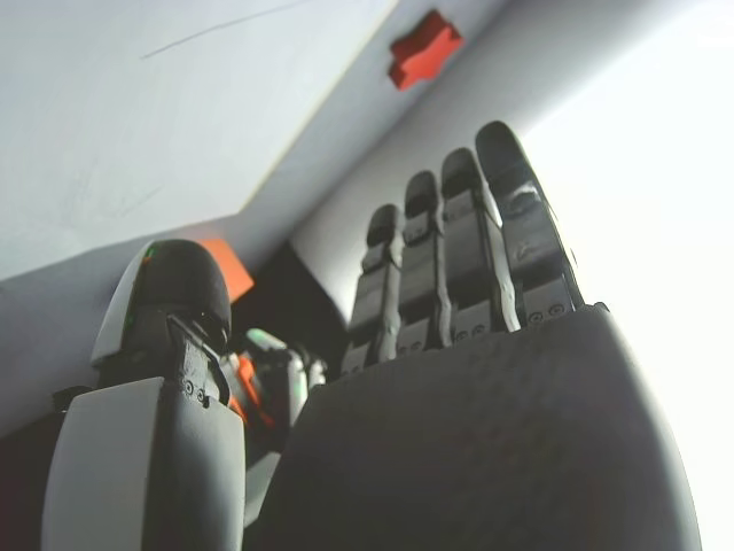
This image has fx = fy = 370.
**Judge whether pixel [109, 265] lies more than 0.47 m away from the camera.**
no

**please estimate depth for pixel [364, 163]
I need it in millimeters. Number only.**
393

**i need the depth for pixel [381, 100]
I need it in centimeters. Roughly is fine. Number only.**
29

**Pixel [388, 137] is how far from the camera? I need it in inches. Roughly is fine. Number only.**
15

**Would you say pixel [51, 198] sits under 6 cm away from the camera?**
no

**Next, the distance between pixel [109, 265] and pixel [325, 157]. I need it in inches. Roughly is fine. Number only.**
7

